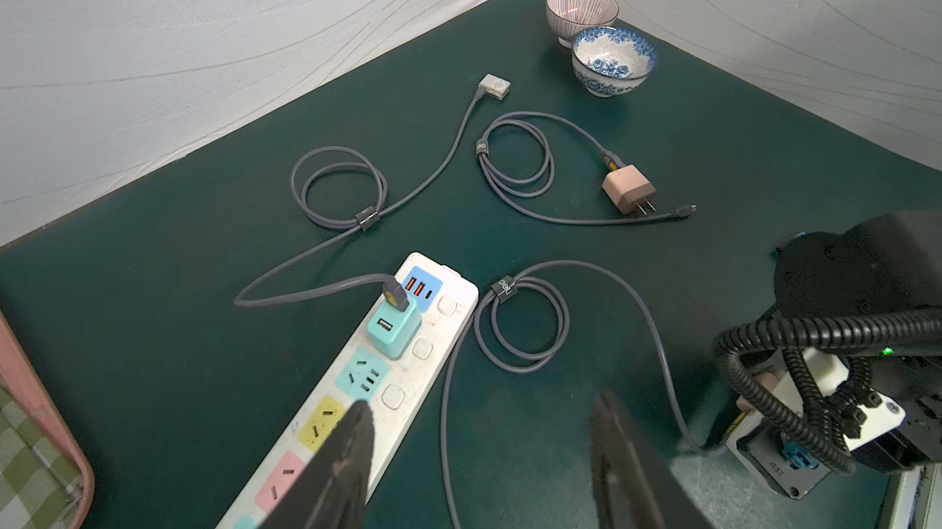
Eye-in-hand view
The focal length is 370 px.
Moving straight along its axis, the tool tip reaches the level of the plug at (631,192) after 12.8 inches.
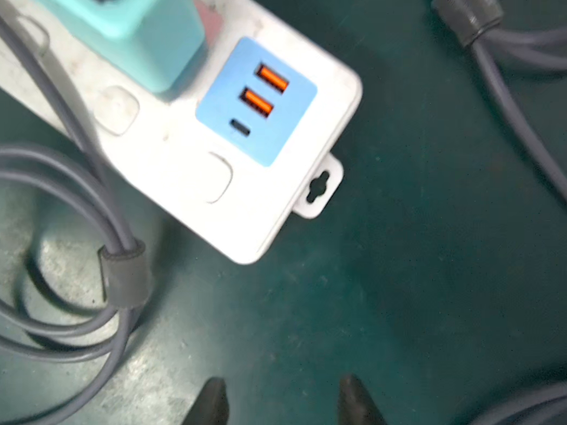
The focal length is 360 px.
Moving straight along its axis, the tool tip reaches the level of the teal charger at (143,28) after 1.5 inches.
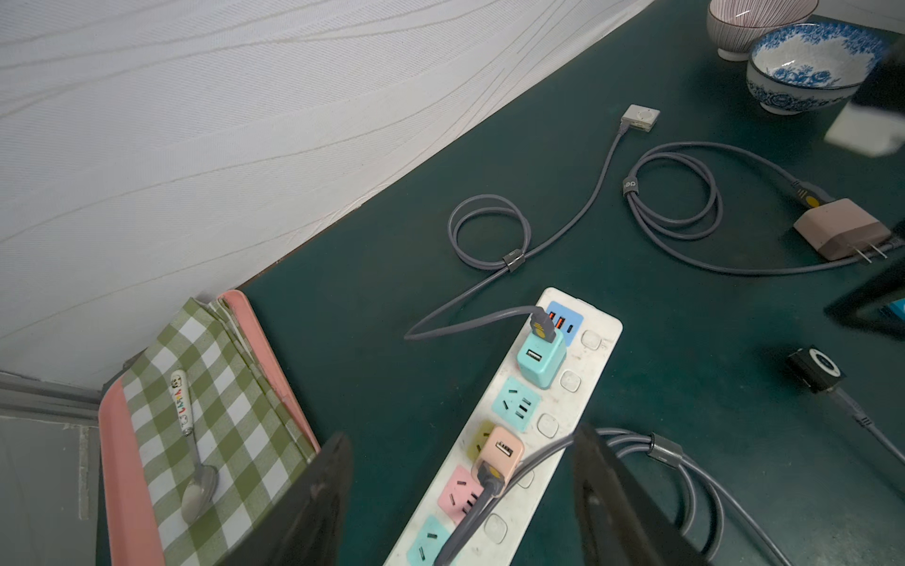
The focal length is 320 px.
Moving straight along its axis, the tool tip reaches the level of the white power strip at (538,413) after 5.2 inches.
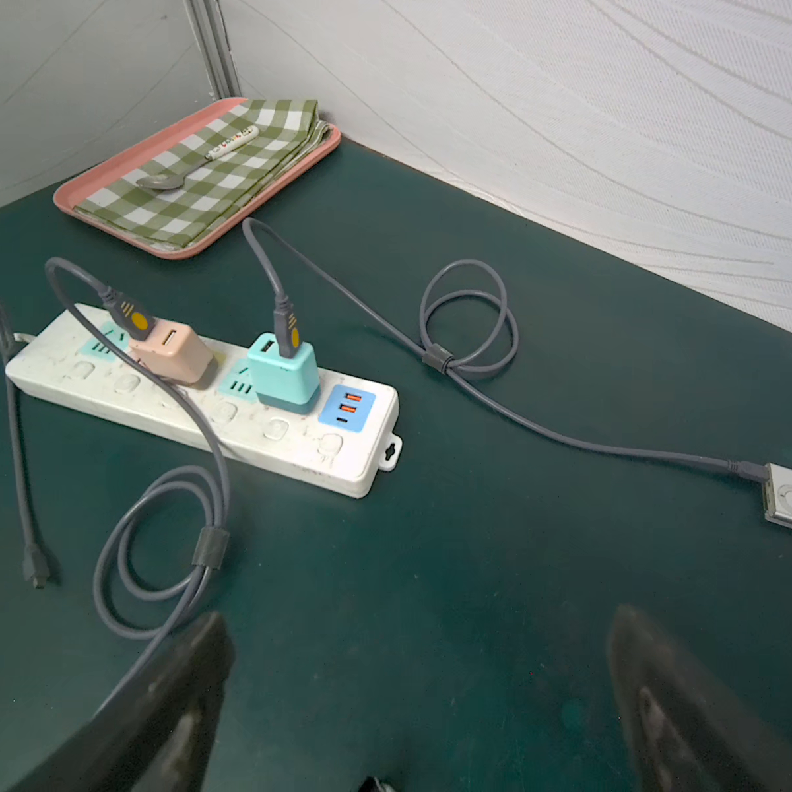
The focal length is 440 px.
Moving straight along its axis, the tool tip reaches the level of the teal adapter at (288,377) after 8.3 inches.
